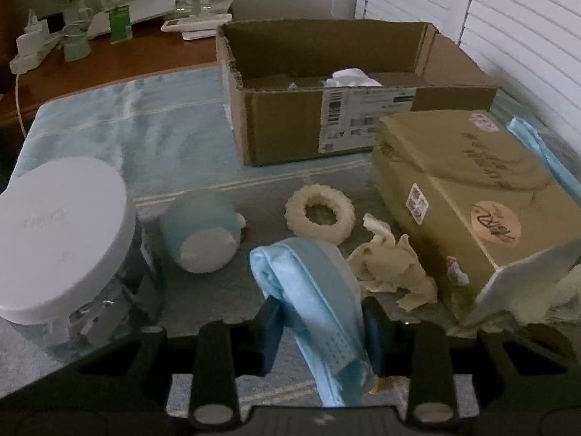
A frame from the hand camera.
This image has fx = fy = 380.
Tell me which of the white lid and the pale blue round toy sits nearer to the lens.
the white lid
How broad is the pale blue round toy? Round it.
roughly 4 centimetres
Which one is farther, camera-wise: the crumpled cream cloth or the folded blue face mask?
the crumpled cream cloth
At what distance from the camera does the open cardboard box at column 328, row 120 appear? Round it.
roughly 27 centimetres
